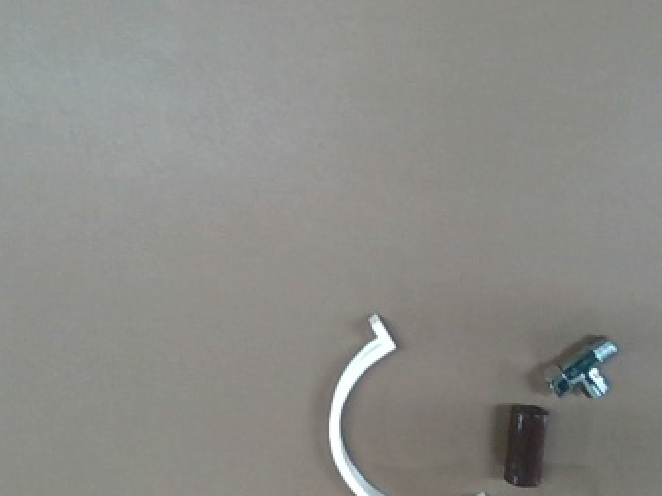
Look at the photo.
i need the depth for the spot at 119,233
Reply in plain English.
About 61 cm from the camera.
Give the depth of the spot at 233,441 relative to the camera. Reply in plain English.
Somewhere near 62 cm.
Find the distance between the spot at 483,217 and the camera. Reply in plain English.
I'd say 60 cm.
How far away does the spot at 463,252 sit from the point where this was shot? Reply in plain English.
61 cm from the camera.
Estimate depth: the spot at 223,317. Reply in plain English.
Roughly 62 cm.
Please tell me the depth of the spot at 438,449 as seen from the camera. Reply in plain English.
That's 62 cm.
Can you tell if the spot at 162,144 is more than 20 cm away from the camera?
yes
